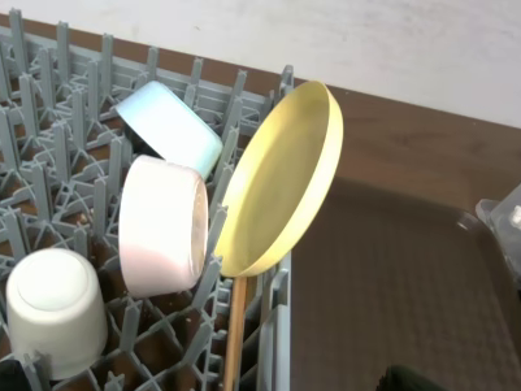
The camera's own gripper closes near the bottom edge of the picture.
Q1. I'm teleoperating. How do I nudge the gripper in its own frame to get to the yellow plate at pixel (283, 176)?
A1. 0.074 metres to the right / 0.054 metres down / 0.312 metres forward

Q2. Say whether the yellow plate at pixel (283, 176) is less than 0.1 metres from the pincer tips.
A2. Nope

